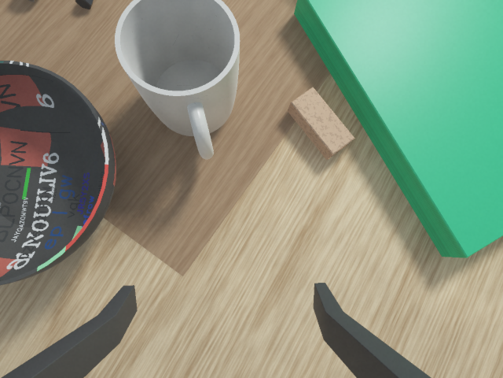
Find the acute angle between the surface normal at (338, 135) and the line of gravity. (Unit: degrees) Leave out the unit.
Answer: 0
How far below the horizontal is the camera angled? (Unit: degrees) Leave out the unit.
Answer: 80
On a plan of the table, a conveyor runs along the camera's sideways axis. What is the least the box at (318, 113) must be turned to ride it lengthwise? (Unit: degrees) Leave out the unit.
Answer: 53
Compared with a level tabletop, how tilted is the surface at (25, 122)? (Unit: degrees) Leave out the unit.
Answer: 33
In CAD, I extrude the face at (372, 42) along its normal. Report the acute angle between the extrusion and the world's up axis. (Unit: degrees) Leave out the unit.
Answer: 0
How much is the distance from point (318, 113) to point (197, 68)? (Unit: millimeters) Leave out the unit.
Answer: 109
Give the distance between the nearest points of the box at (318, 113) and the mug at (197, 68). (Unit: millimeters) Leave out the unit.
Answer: 45
